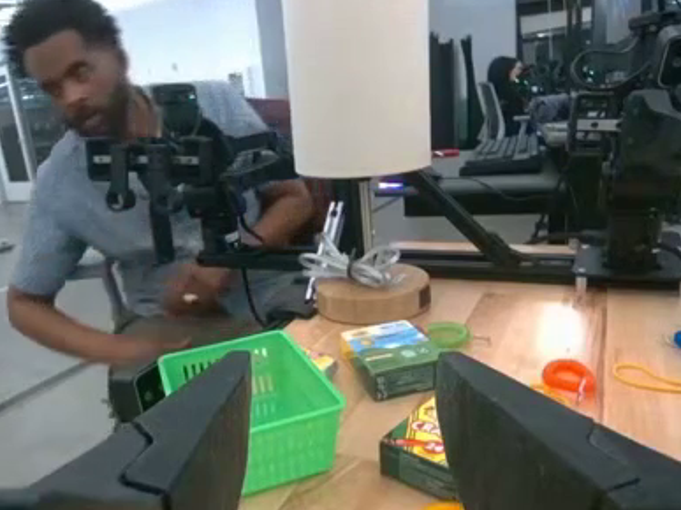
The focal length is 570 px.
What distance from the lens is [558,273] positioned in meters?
0.73

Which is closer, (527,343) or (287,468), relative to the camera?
(287,468)

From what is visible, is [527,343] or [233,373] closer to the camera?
[233,373]

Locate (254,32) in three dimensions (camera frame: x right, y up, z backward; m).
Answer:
(-0.687, 1.746, -4.505)

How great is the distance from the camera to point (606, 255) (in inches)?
28.59

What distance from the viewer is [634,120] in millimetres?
520

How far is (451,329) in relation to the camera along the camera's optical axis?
0.62 meters

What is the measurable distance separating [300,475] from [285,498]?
0.72 inches

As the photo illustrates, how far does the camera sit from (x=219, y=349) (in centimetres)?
48.7

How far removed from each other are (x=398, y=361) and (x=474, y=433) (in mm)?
414

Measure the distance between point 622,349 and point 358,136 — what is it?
328 millimetres

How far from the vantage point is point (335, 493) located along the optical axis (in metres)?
0.38

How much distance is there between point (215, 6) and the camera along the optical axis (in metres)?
4.45

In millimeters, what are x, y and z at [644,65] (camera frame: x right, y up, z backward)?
(291, 181, -574)

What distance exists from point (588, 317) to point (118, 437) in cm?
62.9

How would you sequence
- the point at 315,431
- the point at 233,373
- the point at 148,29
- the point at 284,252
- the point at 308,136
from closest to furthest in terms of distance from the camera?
the point at 233,373
the point at 315,431
the point at 308,136
the point at 284,252
the point at 148,29

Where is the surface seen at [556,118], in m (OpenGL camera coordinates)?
(0.483, 0.305, -1.331)

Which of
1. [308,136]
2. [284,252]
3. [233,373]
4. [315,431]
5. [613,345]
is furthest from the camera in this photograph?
[284,252]

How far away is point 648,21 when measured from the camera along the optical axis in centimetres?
57.9

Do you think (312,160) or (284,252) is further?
(284,252)

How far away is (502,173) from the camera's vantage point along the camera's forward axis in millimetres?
1176

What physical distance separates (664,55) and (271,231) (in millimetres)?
597
